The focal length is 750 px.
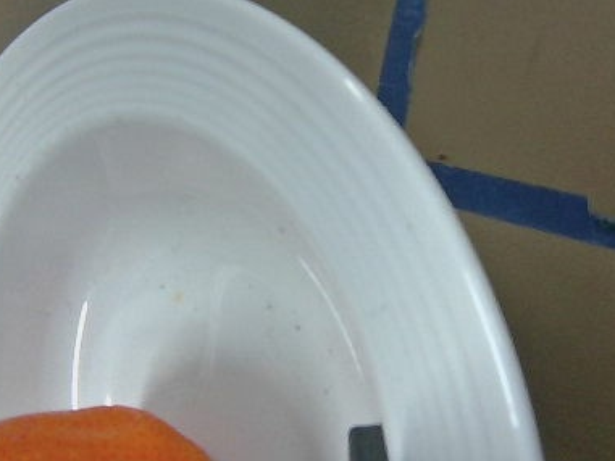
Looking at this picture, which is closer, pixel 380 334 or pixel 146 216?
pixel 380 334

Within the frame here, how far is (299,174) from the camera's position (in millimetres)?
140

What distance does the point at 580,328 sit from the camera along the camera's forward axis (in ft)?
0.541

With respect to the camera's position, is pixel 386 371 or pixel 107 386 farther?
pixel 107 386

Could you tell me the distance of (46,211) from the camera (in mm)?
208

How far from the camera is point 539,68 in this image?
6.63 inches

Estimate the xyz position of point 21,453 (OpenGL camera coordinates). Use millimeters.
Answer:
(-63, -50, -171)

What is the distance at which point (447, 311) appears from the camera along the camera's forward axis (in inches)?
4.78

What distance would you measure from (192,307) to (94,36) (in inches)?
2.79

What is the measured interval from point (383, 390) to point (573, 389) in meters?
0.058

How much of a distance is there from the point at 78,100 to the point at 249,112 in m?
0.057

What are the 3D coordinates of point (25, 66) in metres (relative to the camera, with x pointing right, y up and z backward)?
(-0.071, 0.042, -0.192)

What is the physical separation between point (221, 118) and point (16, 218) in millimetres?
89

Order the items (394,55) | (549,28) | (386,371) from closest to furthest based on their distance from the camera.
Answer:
(386,371) < (549,28) < (394,55)

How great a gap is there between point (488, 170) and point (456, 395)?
7.2cm

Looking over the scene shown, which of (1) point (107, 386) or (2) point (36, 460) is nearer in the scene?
(2) point (36, 460)

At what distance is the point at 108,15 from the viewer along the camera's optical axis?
0.553 feet

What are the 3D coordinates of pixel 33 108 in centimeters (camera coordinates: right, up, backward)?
(-7.0, 3.1, -19.5)

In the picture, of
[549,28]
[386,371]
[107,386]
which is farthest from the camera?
[107,386]

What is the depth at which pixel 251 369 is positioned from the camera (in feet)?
0.607

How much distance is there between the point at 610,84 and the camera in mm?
159

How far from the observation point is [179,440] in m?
0.193

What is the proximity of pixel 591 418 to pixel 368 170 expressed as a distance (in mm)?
81
